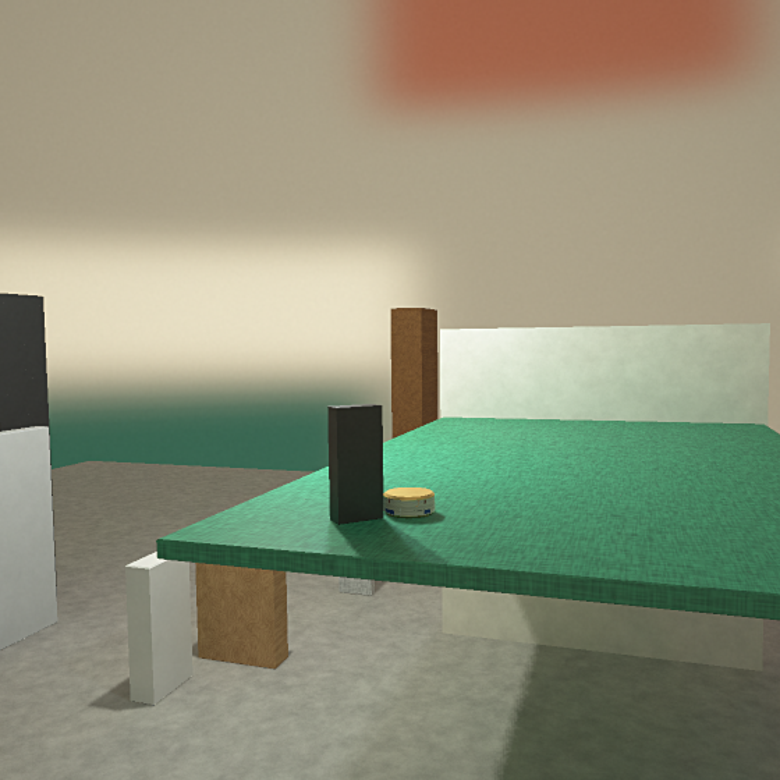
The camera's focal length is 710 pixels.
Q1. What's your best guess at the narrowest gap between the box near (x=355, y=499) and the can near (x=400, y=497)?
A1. 0.4 in

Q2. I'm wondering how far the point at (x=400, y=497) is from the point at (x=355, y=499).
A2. 2.9 in

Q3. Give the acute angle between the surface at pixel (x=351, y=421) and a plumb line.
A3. 0°

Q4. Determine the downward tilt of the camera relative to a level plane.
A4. 4°

